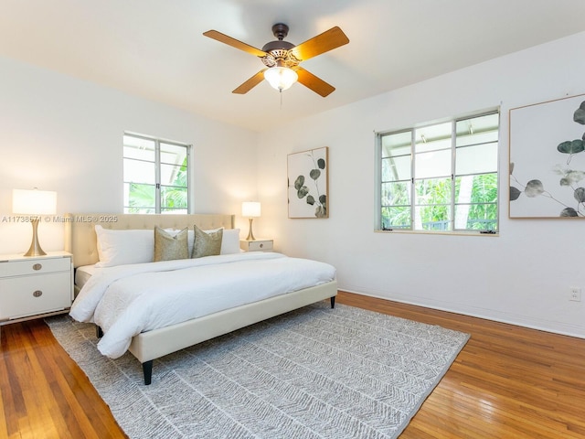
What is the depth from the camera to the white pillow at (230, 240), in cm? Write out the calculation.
Opposite edges: (230, 228), (230, 254)
True size across the view ≈ 33.5 cm
Size in the image = 254 - 228 = 26 px
Focal length ≈ 290 px
Distance from the camera = focal length × true size / size in the image = 290 × 33.5 / 26 = 373.7 cm
